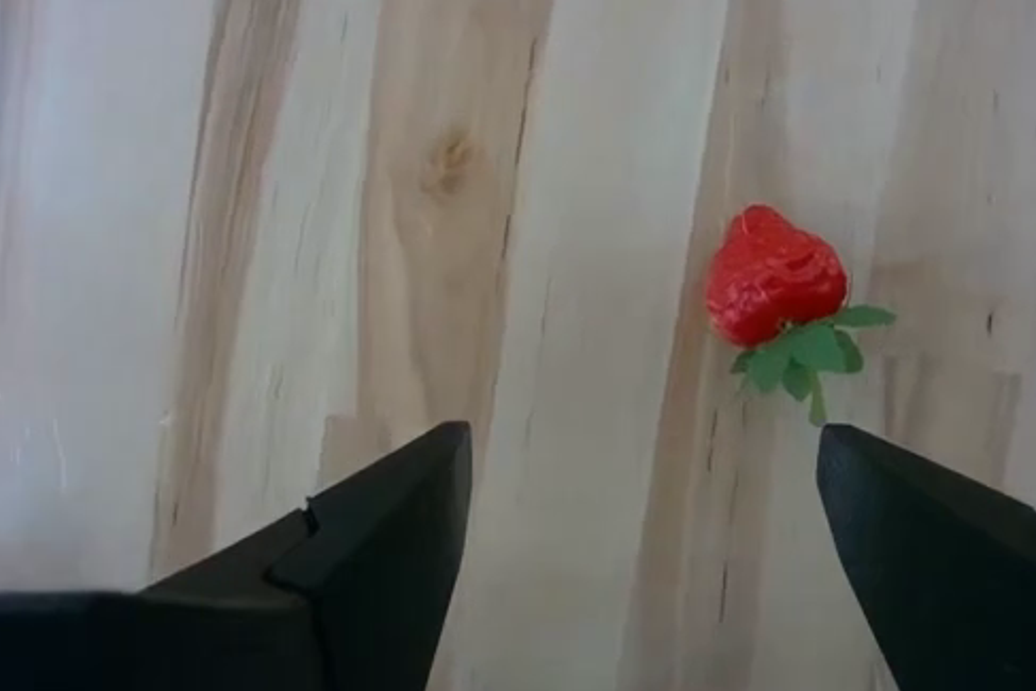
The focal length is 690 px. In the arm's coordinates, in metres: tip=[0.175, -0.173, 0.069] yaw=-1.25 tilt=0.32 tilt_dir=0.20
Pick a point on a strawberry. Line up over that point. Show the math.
Strawberry: pixel (775, 277)
Spot straight below the gripper: (613, 395)
Gap right in the image ≈ 0.034 m
Gap up in the image ≈ 0.030 m
Image right, in the arm's axes = (cos(yaw), sin(yaw)) = (cos(-1.25), sin(-1.25)) = (0.315, -0.949)
Image up, in the arm's axes = (-sin(yaw), cos(yaw)) = (0.949, 0.315)
Move = gap right × image right + gap up × image up = 0.034 × (0.315, -0.949) + 0.030 × (0.949, 0.315) = (0.039, -0.023) m
Target = tip + move = (0.175, -0.173) + (0.039, -0.023) = (0.214, -0.196) m
Distance to move = √(0.039² + (-0.023)²) = 0.045 m
Lined up to begin with (within 0.02 m)? 0.045 ≥ 0.02, so no
